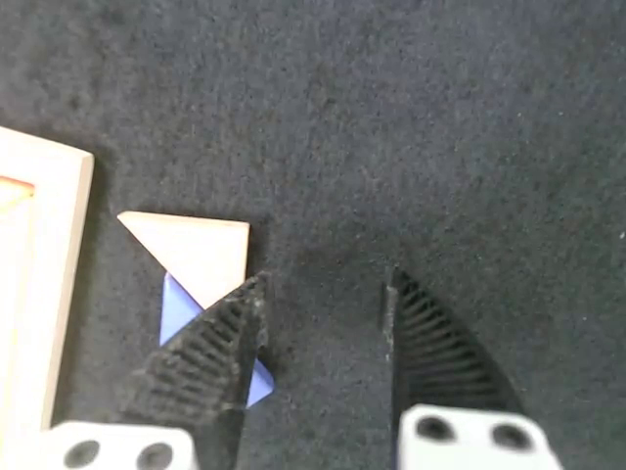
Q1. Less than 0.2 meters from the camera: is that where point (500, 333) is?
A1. yep

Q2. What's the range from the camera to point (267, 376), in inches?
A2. 5.5 inches

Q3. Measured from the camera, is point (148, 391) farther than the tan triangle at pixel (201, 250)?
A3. nope

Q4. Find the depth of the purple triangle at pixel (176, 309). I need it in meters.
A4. 0.131 meters

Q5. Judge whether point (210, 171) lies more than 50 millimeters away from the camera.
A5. yep

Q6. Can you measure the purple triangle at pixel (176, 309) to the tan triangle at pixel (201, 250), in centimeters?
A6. 2.0 centimeters

